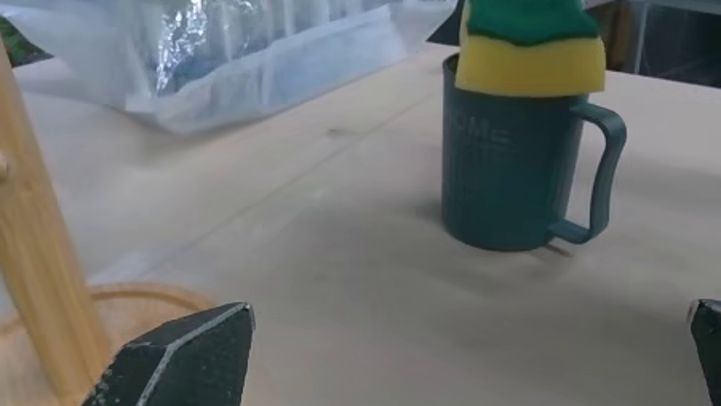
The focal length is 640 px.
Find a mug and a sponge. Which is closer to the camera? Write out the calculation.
Mug: pixel (509, 146), depth ~ 31.4 cm
Sponge: pixel (528, 43), depth ~ 27.6 cm
Depths: 27.6 < 31.4
Closer: sponge
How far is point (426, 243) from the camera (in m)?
0.355
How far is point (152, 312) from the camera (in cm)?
27.8
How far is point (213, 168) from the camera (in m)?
0.434
